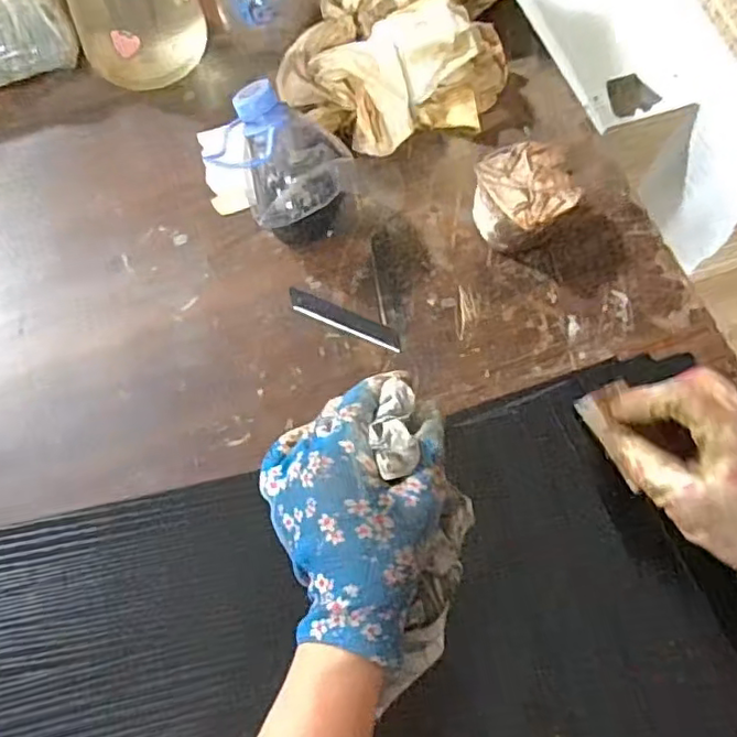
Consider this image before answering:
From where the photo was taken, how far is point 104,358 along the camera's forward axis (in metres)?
0.508

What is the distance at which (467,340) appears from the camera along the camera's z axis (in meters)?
0.527

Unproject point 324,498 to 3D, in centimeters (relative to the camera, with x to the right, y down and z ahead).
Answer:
(-2.3, 6.5, 32.5)

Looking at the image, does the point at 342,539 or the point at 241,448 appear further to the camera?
the point at 241,448

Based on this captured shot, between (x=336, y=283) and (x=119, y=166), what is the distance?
229 millimetres

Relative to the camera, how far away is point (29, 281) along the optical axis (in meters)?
0.527

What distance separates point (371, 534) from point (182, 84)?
1.596 ft

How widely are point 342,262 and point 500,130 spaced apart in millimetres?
195

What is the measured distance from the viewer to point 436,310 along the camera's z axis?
0.536 meters

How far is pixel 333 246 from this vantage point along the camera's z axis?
1.813 ft

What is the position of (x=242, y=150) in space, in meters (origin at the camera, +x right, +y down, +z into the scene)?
(-0.097, -0.166, 0.494)

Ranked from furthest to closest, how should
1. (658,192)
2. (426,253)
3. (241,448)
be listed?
(658,192), (426,253), (241,448)

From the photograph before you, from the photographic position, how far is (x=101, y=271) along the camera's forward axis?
535 mm

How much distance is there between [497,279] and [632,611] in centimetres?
26.7

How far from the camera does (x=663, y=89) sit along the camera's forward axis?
1.107 m

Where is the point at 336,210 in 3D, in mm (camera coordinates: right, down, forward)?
(-29, -134, 561)

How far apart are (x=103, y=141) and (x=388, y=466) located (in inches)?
17.28

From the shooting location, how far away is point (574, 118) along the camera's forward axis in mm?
605

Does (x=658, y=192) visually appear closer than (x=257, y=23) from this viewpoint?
No

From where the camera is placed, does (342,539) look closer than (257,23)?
Yes

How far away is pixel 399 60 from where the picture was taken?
0.560 m

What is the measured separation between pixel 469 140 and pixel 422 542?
401 mm

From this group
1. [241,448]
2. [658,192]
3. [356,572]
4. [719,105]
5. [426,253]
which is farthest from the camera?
[658,192]
